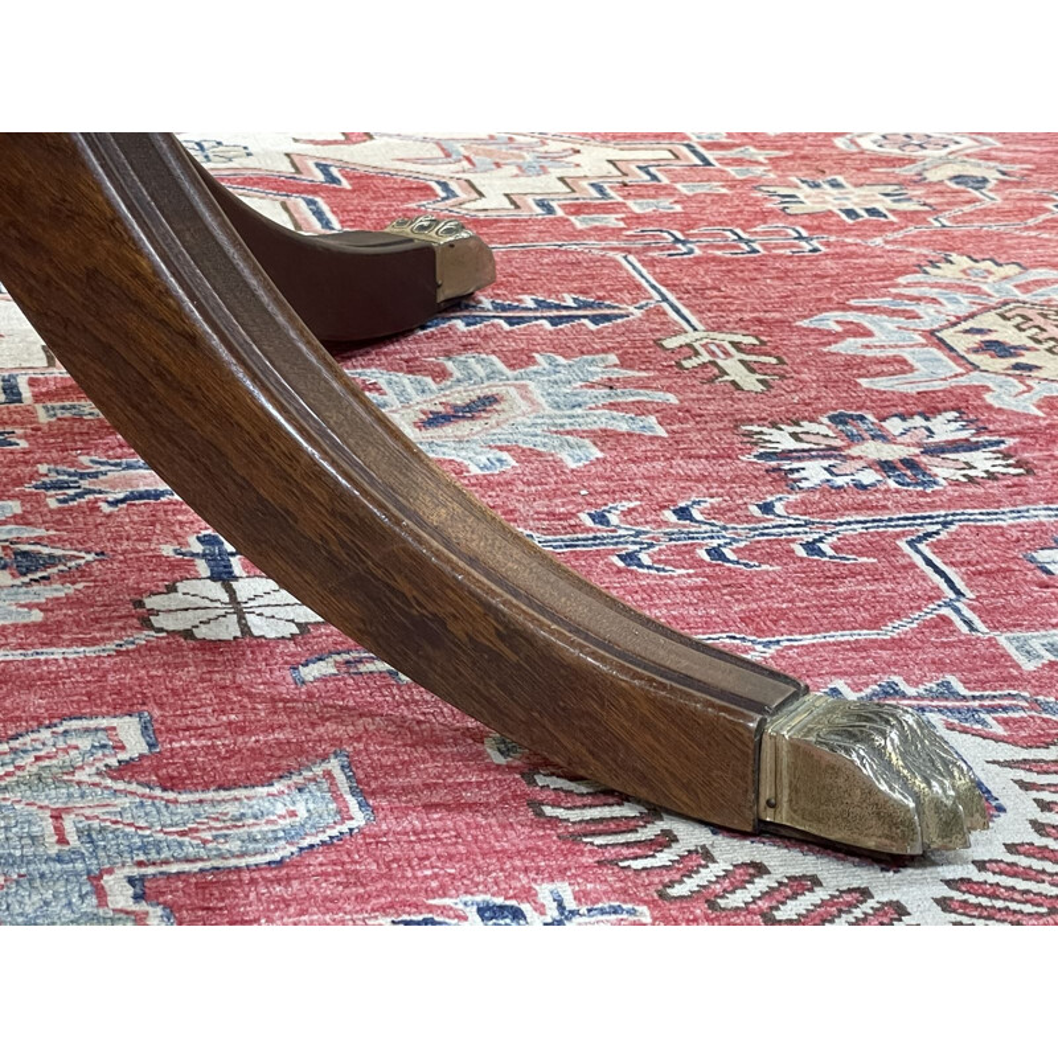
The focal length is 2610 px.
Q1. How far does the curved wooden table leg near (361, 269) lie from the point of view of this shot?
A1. I'd estimate 1.227 metres.

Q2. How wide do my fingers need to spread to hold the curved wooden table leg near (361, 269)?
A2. I'd say 0.052 metres.

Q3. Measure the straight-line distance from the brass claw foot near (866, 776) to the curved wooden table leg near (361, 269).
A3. Somewhere around 0.483 metres.

